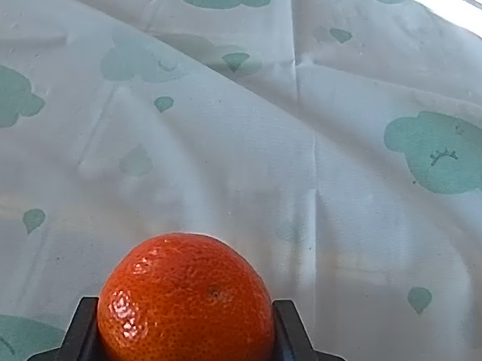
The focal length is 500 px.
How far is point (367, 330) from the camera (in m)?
0.126
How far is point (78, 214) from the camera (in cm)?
15.2
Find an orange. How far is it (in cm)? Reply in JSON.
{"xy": [184, 312], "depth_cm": 9.8}
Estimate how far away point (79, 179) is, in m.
0.161
